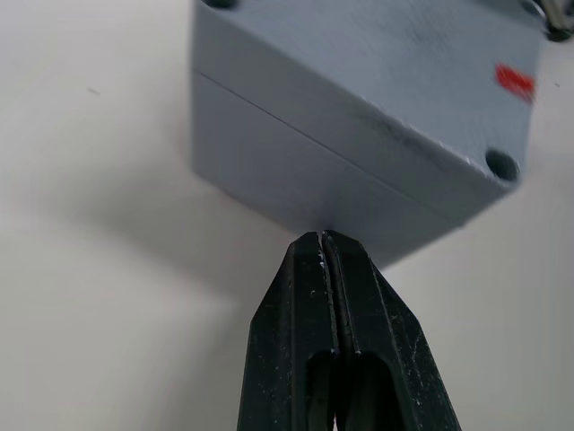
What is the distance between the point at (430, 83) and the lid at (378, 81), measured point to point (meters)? The distance is about 0.013 meters.
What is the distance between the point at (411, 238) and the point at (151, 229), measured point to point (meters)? The distance is about 0.072 meters.
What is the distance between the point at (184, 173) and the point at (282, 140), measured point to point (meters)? The distance is about 0.048 meters.
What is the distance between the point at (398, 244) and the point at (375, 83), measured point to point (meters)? The distance is about 0.040 meters.
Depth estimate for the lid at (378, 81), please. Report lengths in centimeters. Estimated at 6.6 centimeters.
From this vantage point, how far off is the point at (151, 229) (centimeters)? Roughly 10.4 centimeters.
